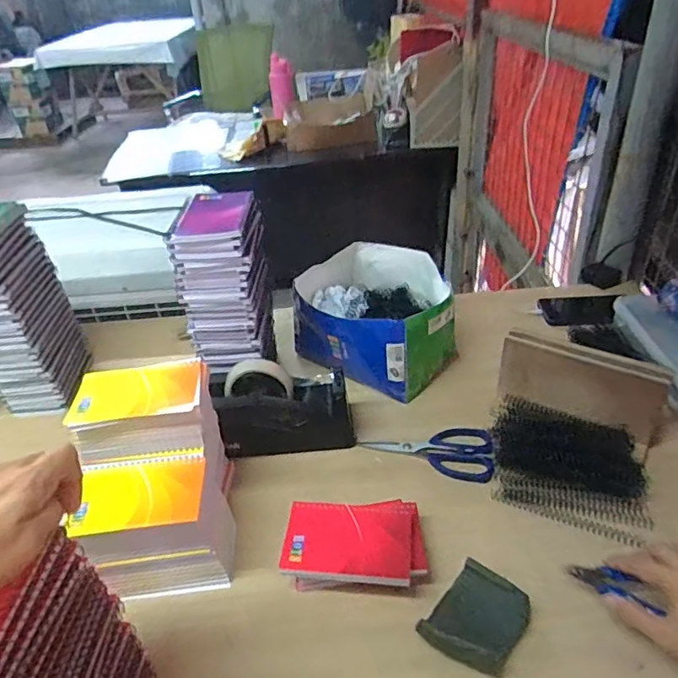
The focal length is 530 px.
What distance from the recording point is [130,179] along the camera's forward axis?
96.18 inches

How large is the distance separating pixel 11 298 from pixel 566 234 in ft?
3.928

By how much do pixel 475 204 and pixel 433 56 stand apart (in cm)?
59.5

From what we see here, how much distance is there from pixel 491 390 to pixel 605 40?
2.493ft

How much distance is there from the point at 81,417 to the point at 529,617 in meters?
0.499

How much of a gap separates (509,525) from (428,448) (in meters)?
0.145

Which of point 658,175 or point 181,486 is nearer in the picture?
point 181,486

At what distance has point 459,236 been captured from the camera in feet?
7.920

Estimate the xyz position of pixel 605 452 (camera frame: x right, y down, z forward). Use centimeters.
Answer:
(33.4, 14.2, 66.6)

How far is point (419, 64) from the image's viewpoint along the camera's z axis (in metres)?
2.184

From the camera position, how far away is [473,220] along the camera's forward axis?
2254 mm

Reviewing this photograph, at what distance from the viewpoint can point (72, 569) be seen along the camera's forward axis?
1.213 ft

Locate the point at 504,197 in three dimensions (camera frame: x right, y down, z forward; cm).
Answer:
(54.4, -46.3, 174.8)

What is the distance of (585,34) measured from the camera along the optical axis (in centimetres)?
109.6

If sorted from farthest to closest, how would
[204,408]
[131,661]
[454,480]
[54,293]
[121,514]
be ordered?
[54,293] → [454,480] → [204,408] → [121,514] → [131,661]

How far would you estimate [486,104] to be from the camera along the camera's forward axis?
1933 millimetres

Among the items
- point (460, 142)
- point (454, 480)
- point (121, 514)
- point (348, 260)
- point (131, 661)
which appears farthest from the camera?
point (460, 142)

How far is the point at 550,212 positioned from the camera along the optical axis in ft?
4.635

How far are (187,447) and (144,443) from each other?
47mm

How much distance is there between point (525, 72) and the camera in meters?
1.527

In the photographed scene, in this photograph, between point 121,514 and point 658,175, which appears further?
point 658,175

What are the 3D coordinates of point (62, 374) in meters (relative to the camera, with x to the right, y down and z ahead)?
(-0.438, 0.057, 0.846)
